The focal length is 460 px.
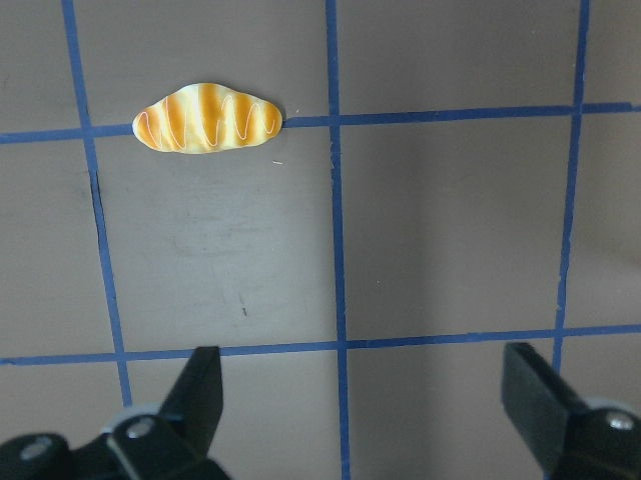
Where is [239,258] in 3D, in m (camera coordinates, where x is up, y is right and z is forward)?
(-0.017, -0.085, 0.477)

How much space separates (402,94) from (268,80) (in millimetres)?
129

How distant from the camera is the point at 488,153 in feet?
1.52

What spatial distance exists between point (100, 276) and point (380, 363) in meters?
0.31

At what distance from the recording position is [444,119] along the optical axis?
1.488ft

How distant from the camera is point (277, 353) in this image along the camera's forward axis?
1.637 ft

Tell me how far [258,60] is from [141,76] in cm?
11.2

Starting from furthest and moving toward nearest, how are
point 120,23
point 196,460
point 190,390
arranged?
point 120,23, point 190,390, point 196,460

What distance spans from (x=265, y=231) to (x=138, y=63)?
0.651 ft

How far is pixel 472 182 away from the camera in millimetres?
467

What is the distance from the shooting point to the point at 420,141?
45.8 centimetres

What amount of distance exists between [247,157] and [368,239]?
14.6cm

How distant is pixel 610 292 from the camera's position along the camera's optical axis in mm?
495

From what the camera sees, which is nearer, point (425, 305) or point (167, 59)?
point (167, 59)

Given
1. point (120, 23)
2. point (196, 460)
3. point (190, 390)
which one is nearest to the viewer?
point (196, 460)

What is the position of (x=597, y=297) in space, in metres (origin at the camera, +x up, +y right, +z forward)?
(-0.060, 0.293, 0.496)

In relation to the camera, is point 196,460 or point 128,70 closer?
point 196,460

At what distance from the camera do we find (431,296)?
1.609 feet

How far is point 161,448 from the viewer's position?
0.09m

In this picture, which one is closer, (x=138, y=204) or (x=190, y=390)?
(x=190, y=390)

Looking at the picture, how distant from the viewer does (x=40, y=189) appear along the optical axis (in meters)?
0.46

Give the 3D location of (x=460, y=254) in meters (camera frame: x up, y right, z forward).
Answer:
(-0.013, 0.142, 0.482)

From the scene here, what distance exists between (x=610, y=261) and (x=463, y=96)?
0.23 meters
